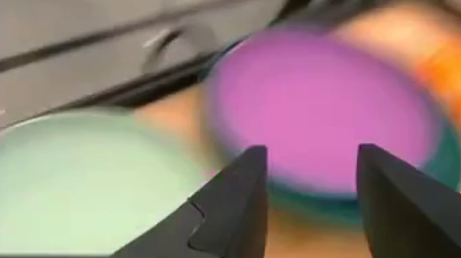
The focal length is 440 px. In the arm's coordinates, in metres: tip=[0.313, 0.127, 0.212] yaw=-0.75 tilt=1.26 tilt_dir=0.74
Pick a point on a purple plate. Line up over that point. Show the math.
Purple plate: pixel (318, 110)
Spot straight below the gripper: below the picture
Offset right in the picture ≈ 0.081 m
Offset up in the picture ≈ 0.248 m
Picture right, in the arm's axes = (cos(yaw), sin(yaw)) = (cos(-0.75), sin(-0.75)) = (0.732, -0.682)
Picture up, in the arm's axes = (-sin(yaw), cos(yaw)) = (0.682, 0.732)
Move = offset right × picture right + offset up × picture up = 0.081 × (0.732, -0.682) + 0.248 × (0.682, 0.732) = (0.228, 0.126) m
Goal = tip + move = (0.313, 0.127) + (0.228, 0.126) = (0.541, 0.253) m
Length of the move = √(0.228² + 0.126²) = 0.260 m
Lined up to begin with (within 0.02 m)? 0.260 ≥ 0.02, so no
